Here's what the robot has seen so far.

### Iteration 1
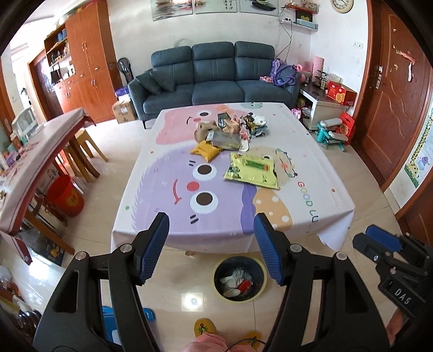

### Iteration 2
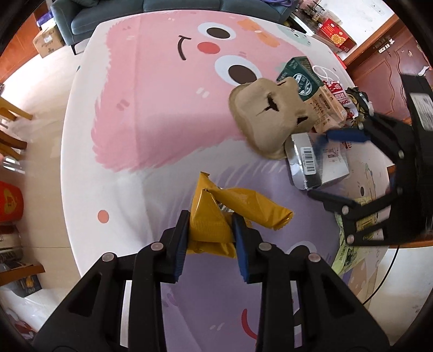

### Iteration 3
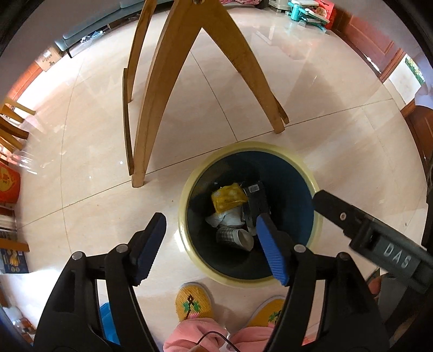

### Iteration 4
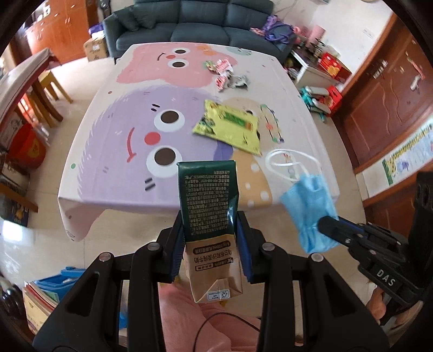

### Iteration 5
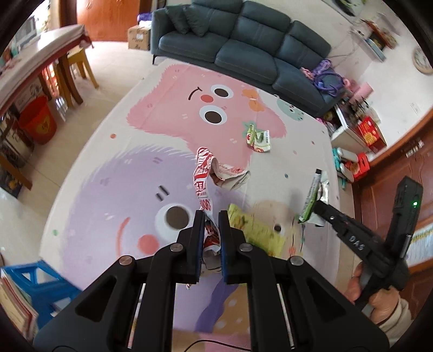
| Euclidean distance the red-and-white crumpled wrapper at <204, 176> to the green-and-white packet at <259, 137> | 0.29 metres |
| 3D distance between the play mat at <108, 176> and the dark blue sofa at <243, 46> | 2.05 metres |
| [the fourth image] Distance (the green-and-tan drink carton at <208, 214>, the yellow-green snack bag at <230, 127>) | 0.27 metres |
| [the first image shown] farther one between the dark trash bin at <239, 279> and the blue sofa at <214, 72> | the blue sofa |
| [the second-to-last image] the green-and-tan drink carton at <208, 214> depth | 0.10 metres |
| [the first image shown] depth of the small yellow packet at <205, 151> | 0.55 metres |
